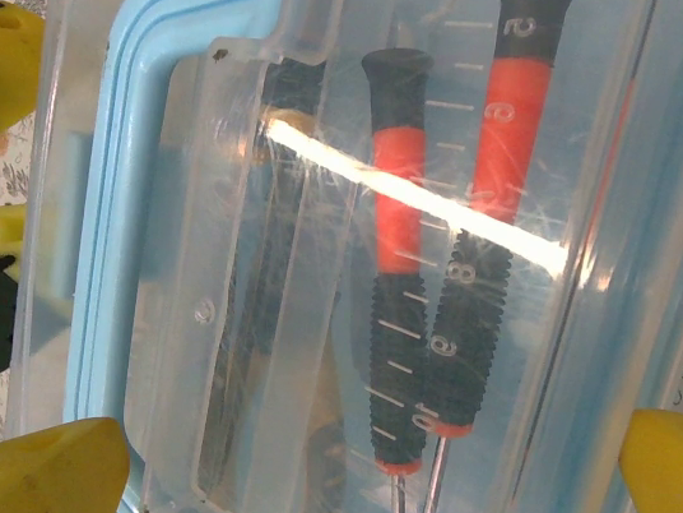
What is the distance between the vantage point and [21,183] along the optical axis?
1.304 feet

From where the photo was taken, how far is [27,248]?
0.512ft

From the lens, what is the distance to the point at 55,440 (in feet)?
0.273

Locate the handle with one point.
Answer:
[148, 134]

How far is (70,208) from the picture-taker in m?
0.163

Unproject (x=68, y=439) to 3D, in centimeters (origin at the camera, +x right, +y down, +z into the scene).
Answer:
(-4.4, 3.0, 8.3)

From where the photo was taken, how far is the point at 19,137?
1.297 feet

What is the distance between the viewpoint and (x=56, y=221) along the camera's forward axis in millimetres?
160

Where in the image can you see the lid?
(339,198)

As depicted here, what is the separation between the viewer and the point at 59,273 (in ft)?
0.529

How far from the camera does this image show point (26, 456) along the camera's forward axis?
7.8cm

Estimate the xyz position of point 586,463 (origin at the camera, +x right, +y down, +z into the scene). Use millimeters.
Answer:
(48, 41, 95)

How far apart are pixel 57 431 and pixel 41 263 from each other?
0.088 metres
